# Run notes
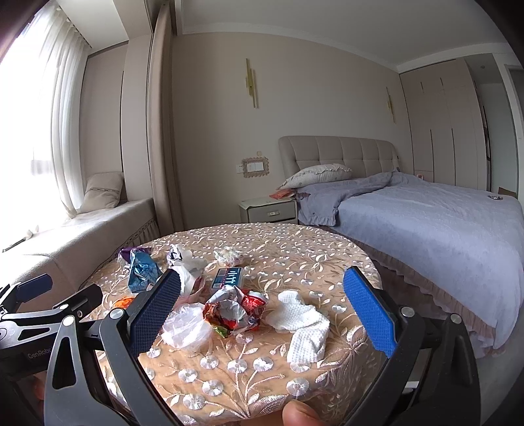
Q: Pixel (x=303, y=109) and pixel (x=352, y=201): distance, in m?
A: 1.37
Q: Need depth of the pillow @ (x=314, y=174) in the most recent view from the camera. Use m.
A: 1.71
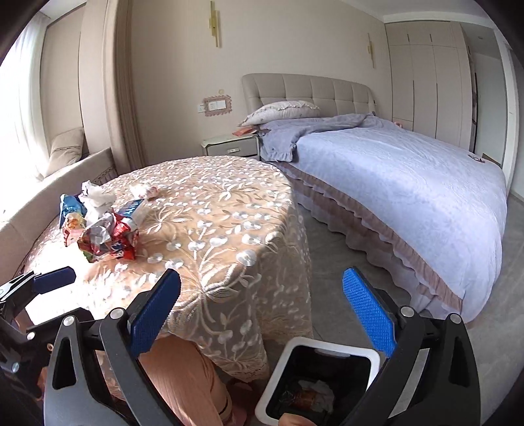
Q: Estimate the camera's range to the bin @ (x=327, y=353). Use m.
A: 0.34
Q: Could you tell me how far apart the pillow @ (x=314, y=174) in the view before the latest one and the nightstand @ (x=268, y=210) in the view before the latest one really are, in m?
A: 0.52
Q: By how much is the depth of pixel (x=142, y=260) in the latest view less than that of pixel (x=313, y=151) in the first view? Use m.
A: 1.82
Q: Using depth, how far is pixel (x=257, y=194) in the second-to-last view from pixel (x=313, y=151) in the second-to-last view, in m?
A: 0.77
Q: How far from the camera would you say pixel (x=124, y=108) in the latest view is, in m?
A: 1.08
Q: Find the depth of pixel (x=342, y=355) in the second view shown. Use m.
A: 0.33
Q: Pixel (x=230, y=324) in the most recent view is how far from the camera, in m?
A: 0.22
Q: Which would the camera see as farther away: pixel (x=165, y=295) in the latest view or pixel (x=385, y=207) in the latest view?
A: pixel (x=385, y=207) in the latest view
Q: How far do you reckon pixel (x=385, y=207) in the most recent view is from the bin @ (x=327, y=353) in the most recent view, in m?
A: 0.59
